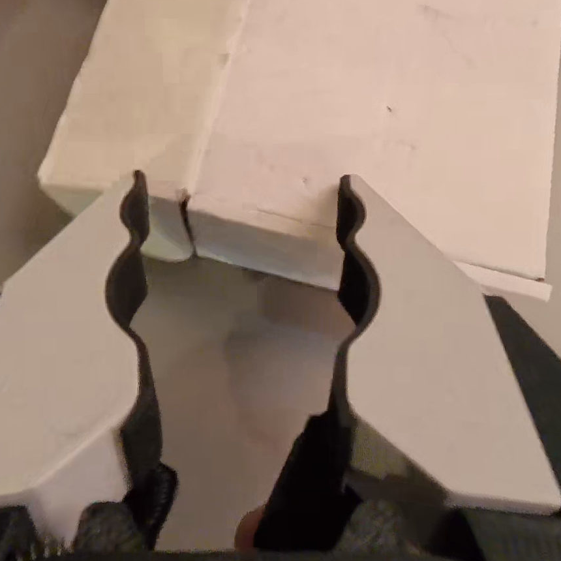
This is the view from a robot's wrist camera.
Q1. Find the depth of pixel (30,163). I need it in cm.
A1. 20.0 cm.

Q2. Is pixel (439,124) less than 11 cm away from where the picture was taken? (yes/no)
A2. No.

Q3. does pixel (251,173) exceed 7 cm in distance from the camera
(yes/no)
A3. Yes.

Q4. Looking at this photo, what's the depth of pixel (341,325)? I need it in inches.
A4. 7.8 in.

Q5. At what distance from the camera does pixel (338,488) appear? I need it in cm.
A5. 18.1 cm.

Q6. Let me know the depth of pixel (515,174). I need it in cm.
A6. 15.8 cm.

